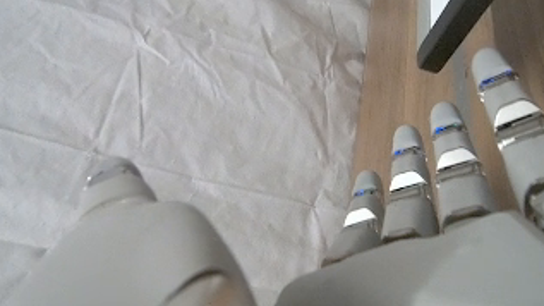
Report the point-to-point distance between the surface at column 510, row 16 and the surface at column 211, row 100.
A. 15.5 inches B. 9.0 inches
A. 15.5 inches
Depth estimate for the surface at column 344, row 153, please.
A. 5.2 inches B. 10.7 inches C. 21.9 inches
C. 21.9 inches
From this vantage point, how far off is the surface at column 38, row 164?
A. 12.7 inches B. 18.4 inches
B. 18.4 inches
So how far away from us is the surface at column 55, row 145 in this picture?
A. 33.1 inches B. 19.0 inches
B. 19.0 inches
